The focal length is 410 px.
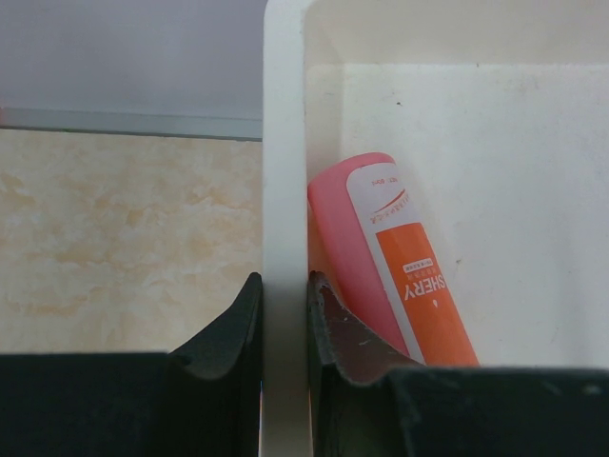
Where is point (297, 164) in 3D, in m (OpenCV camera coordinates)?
(-0.002, -0.021, 0.132)

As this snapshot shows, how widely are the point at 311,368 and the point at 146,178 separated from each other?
35.9cm

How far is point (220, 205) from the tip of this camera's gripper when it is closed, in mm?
276

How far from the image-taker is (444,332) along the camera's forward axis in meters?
0.122

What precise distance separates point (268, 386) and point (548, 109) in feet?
0.517

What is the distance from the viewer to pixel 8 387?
31 mm

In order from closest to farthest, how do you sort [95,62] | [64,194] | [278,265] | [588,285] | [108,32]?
[278,265] → [588,285] → [108,32] → [95,62] → [64,194]

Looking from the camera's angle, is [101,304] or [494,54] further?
[101,304]

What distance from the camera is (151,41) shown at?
13.44 inches

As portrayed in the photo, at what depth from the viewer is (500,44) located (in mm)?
168

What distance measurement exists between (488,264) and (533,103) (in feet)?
0.238

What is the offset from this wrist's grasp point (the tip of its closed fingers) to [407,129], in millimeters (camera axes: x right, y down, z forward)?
(48, -60, 20)

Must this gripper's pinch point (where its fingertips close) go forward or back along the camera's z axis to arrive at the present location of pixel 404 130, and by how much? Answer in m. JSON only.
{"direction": "forward", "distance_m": 0.020}

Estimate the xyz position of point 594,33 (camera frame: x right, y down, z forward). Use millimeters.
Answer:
(114, -77, 165)

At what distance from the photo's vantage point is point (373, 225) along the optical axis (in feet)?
0.419

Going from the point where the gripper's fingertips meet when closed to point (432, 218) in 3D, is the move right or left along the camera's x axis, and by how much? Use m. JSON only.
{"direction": "right", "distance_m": 0.055}

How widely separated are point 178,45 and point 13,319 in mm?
295

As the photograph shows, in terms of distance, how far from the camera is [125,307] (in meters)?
0.381

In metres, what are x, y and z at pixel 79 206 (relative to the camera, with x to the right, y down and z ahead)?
(-0.227, -0.022, 0.404)

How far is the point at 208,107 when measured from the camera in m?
0.435

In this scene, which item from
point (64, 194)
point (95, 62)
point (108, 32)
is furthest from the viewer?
point (64, 194)

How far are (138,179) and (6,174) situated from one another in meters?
0.138

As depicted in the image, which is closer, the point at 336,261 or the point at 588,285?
the point at 336,261

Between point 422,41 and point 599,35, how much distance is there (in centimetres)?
7.1

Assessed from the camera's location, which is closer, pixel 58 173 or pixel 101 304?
pixel 101 304

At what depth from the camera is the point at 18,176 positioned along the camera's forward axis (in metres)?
0.409

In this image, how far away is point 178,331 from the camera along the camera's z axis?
0.377 meters
